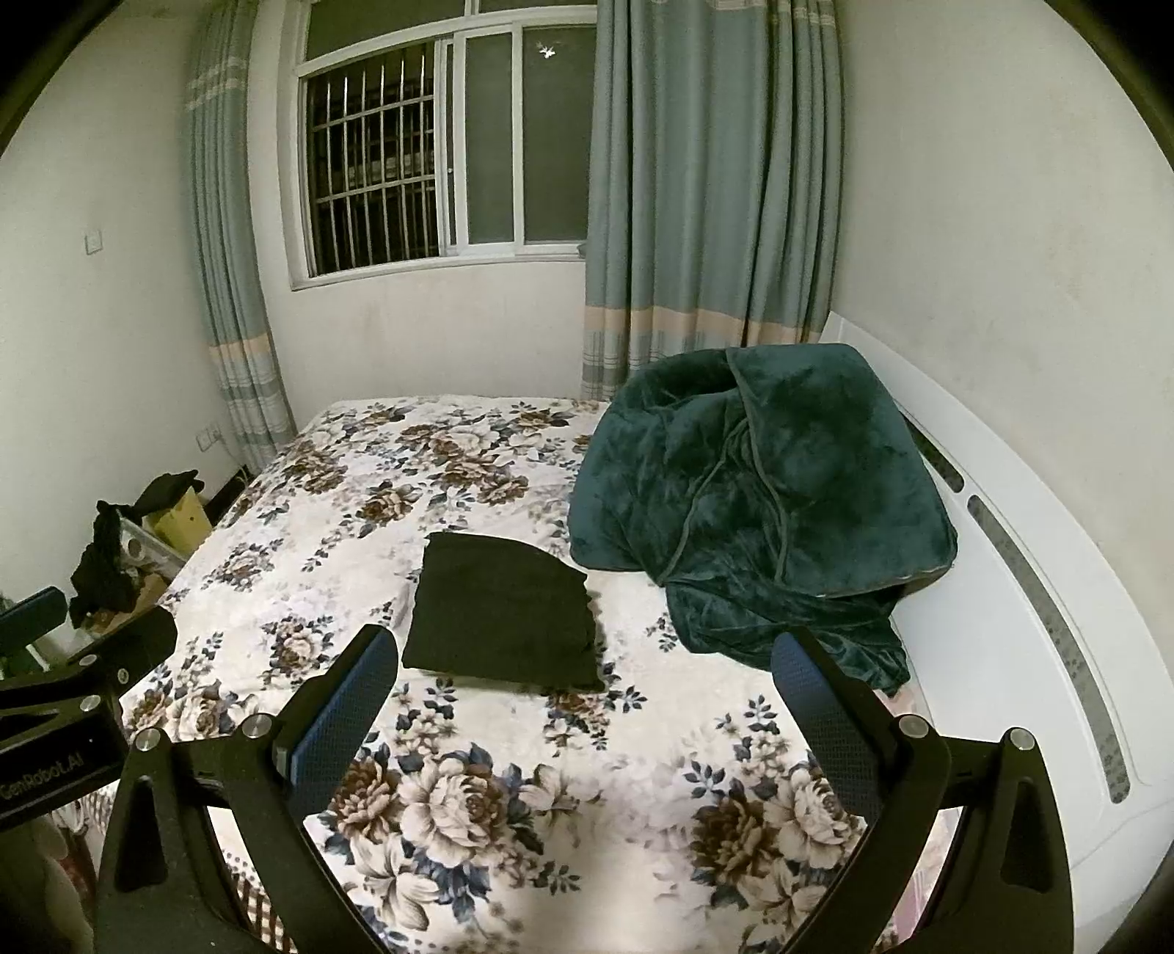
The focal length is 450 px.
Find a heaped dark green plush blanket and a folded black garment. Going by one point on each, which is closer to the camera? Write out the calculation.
Heaped dark green plush blanket: at (764, 492), depth ≈ 89.3 cm
Folded black garment: at (507, 613), depth ≈ 74.3 cm
Compare the depths: 74.3 < 89.3
Answer: folded black garment
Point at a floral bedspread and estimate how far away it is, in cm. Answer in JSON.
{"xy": [353, 500], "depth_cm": 112.0}
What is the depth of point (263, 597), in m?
0.839
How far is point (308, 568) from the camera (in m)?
0.920
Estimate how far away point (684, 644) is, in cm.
82.2
